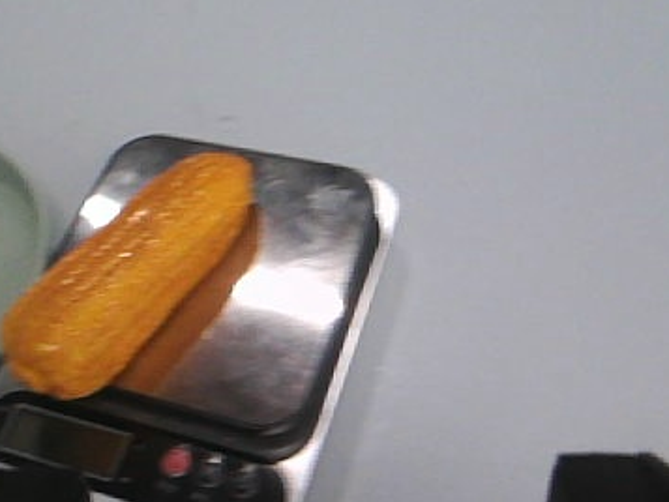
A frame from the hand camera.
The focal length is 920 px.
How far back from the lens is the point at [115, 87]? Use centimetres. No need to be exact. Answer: approx. 54 centimetres
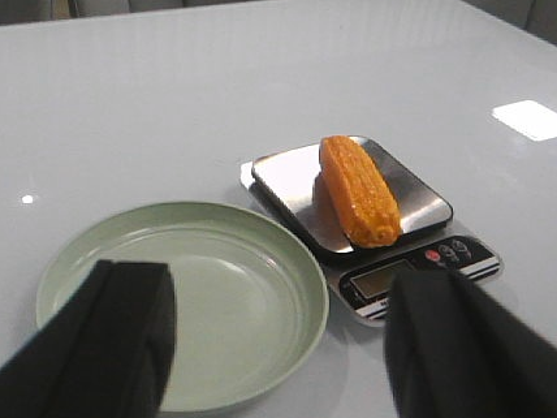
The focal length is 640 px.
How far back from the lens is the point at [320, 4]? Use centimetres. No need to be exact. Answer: approx. 103 centimetres
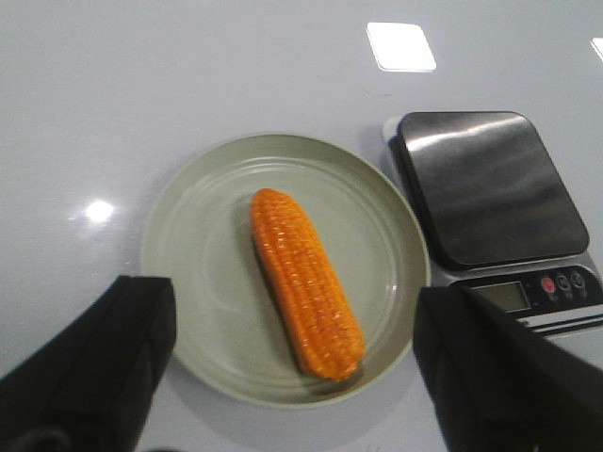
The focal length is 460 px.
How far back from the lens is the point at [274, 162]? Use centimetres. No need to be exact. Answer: approx. 36 centimetres
